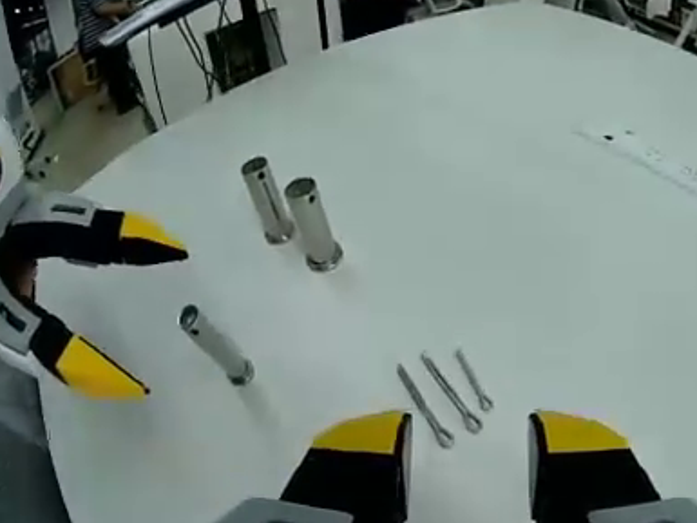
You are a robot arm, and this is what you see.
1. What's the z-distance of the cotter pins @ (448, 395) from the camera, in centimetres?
18.9cm
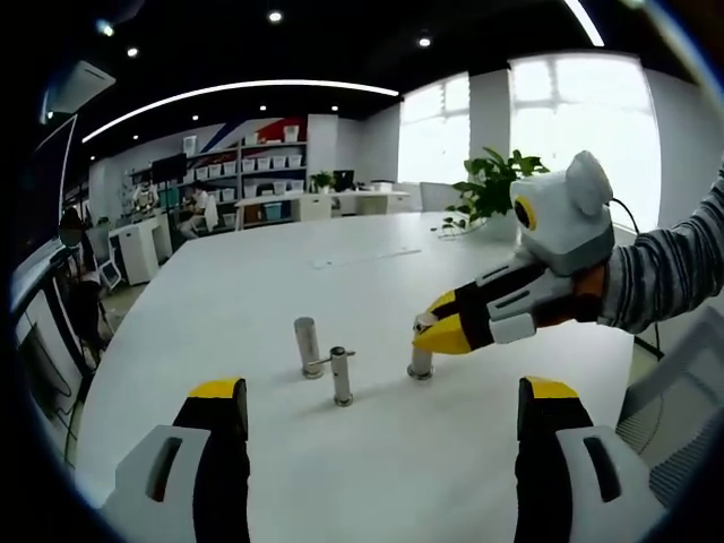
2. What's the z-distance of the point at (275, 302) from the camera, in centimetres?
37.0cm
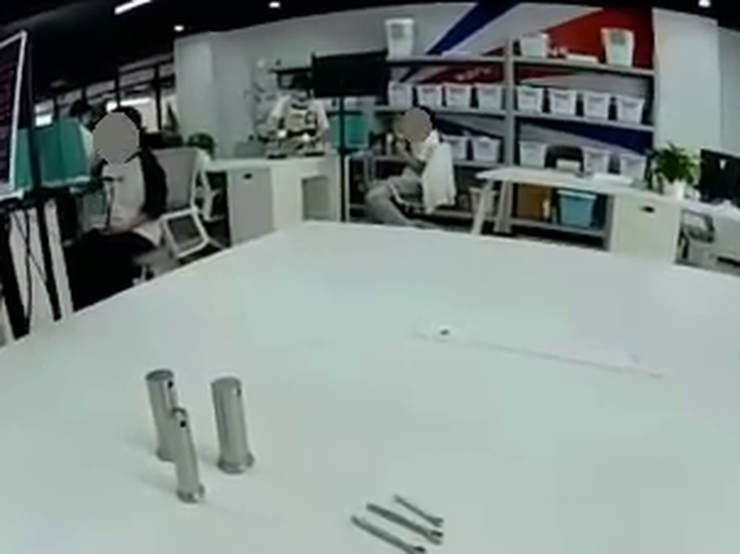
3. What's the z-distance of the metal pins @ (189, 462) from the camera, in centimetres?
29.9cm
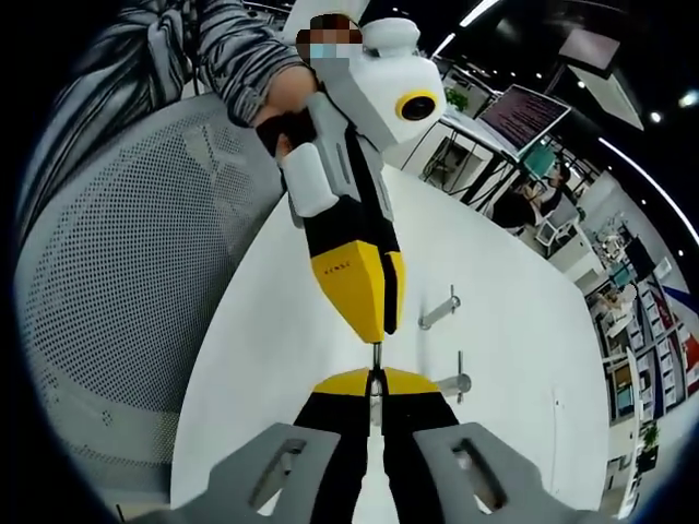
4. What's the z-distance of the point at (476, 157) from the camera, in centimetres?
168.9cm
